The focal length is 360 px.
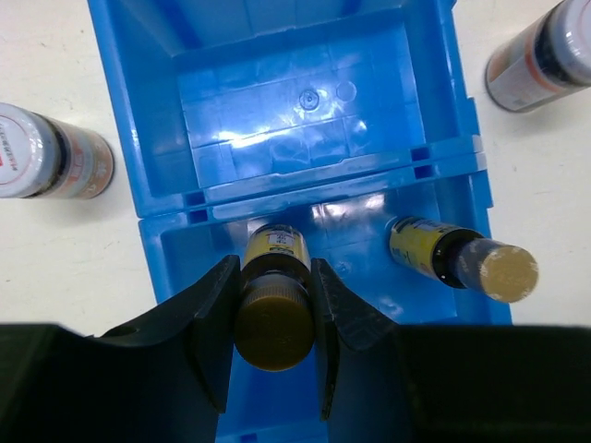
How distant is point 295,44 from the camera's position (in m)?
0.31

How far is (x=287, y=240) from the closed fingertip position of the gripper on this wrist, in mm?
23

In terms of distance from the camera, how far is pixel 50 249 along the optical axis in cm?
33.0

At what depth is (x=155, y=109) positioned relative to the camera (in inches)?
9.91

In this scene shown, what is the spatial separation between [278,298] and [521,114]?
313 mm

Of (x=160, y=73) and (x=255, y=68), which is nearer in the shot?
(x=160, y=73)

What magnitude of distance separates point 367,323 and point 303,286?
0.185 feet

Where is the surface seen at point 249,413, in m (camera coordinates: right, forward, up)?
(-0.026, 0.243, -0.127)

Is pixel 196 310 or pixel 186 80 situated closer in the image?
pixel 196 310

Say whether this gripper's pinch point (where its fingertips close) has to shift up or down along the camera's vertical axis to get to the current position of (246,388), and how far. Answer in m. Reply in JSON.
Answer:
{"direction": "down", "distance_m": 0.109}

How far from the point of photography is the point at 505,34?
1.021 ft

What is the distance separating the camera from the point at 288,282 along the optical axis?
12.8cm

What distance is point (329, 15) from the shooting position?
0.985 ft

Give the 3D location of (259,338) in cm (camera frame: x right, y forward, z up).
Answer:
(-0.9, 11.6, -3.6)

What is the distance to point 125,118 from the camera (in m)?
0.21

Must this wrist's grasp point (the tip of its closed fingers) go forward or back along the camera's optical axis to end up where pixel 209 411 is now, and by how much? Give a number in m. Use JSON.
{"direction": "back", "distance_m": 0.064}

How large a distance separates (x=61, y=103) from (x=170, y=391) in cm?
34.6

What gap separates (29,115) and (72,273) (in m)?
0.16

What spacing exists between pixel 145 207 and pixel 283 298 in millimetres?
133

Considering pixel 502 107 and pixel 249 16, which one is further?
pixel 502 107

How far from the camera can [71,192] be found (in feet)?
0.92

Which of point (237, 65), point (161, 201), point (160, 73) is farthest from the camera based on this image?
point (237, 65)

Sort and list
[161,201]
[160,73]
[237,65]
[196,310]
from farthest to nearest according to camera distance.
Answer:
1. [237,65]
2. [160,73]
3. [161,201]
4. [196,310]

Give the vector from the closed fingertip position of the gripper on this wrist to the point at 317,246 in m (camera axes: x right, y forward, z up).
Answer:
(0.031, 0.175, -0.003)

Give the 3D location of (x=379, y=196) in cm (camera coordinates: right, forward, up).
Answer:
(8.0, 32.0, 2.5)

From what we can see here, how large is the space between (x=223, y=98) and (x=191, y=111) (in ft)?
0.10

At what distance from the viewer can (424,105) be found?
30.7 centimetres
